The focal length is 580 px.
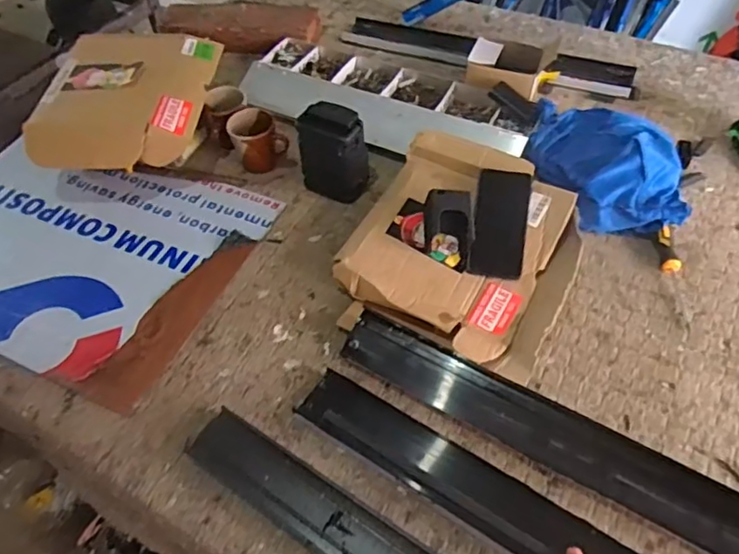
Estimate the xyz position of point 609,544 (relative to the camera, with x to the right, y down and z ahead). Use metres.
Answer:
(0.243, 0.271, 0.604)

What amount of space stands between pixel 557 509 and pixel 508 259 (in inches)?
13.08

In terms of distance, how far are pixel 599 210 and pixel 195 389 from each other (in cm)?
62.0

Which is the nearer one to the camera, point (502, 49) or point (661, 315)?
point (661, 315)

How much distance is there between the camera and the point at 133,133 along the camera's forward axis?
1.01 m

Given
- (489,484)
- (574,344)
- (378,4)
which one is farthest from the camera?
(378,4)

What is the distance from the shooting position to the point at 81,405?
0.73 metres

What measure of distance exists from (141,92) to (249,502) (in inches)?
28.03

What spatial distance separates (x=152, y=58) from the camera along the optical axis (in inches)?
39.51

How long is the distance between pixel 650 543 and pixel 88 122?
3.307 feet

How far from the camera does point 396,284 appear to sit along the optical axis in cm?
79.1

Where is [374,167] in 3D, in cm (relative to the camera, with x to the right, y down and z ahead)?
(0.9, -18.8, 99.7)

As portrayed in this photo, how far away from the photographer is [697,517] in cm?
61.7

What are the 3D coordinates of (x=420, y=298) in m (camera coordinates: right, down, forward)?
(0.067, 0.029, 0.783)

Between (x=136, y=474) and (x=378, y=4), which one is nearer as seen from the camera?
(x=136, y=474)

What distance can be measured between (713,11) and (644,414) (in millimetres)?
2193

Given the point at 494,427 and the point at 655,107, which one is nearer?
the point at 494,427

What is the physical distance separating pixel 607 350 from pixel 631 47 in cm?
74.1

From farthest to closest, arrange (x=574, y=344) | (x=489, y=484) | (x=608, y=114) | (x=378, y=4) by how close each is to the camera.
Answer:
1. (x=378, y=4)
2. (x=608, y=114)
3. (x=574, y=344)
4. (x=489, y=484)

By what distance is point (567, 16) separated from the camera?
2.42m

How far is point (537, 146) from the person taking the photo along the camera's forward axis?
957mm

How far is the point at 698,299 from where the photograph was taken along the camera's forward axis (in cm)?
80.9

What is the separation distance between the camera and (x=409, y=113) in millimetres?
1044
